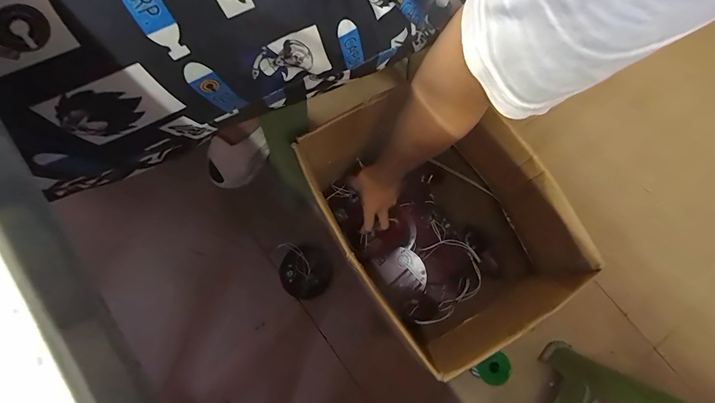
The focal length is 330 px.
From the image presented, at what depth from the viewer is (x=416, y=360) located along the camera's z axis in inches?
29.51

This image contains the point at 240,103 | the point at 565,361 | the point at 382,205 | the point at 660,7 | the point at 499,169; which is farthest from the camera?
the point at 565,361

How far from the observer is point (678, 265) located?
3.508ft

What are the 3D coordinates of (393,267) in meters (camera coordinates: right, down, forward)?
(0.078, 0.144, 0.727)

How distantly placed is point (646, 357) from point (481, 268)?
1.530ft

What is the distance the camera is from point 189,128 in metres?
0.269

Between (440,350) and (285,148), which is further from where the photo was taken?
(285,148)

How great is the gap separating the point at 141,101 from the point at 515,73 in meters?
0.253

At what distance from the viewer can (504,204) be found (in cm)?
57.6

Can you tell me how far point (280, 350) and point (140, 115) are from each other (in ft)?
2.251

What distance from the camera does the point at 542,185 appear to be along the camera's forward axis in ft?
1.585

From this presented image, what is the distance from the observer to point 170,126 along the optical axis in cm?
25.6

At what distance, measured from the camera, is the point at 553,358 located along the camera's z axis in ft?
2.487

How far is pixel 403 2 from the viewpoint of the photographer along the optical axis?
28.3 cm

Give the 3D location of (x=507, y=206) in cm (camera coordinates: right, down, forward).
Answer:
(25.7, 0.8, 57.1)

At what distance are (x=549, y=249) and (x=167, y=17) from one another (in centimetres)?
54.5

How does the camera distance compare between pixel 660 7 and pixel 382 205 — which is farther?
pixel 382 205

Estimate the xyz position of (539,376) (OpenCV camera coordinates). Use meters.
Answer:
(0.403, 0.388, 0.740)

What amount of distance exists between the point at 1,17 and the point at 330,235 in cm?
68.4

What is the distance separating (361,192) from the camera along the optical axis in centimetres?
63.1

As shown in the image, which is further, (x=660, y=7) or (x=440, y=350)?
(x=440, y=350)

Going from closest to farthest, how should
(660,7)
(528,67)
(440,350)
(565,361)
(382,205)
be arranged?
(660,7)
(528,67)
(440,350)
(382,205)
(565,361)

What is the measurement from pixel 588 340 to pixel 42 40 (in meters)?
1.069
